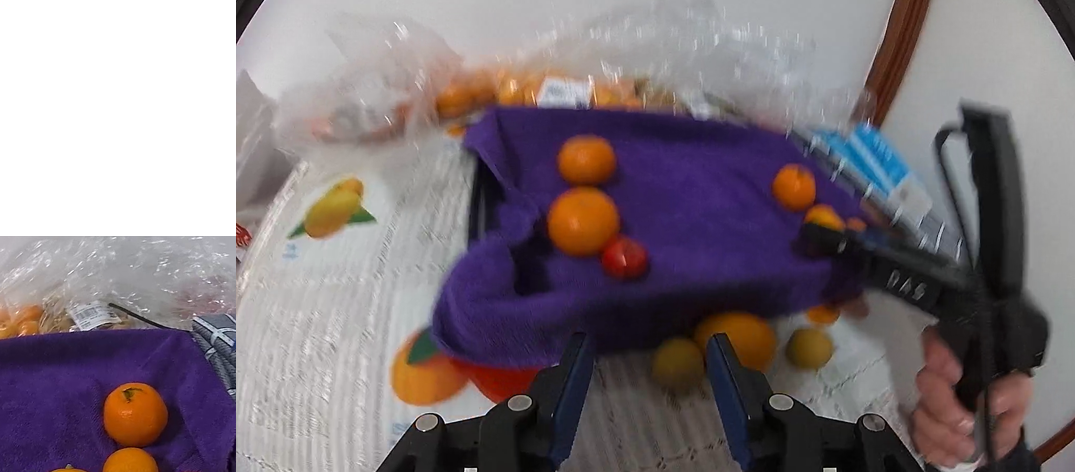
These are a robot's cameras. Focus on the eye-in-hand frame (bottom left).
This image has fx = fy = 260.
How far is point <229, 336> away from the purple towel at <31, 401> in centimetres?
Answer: The distance of point <229, 336> from the purple towel at <31, 401> is about 17.7 centimetres.
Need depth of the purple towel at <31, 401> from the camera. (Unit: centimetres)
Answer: The camera is separated from the purple towel at <31, 401> by 21.4 centimetres.
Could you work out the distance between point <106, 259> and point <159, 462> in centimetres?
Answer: The distance from point <106, 259> to point <159, 462> is 27.8 centimetres.
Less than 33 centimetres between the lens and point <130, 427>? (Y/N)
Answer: Y.
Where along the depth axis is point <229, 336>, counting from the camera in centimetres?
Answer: Point <229, 336> sits 21.0 centimetres from the camera.
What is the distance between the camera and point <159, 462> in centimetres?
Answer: Looking through the camera, point <159, 462> is about 15.5 centimetres away.
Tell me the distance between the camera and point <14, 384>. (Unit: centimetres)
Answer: From the look of it, point <14, 384> is 23.7 centimetres from the camera.
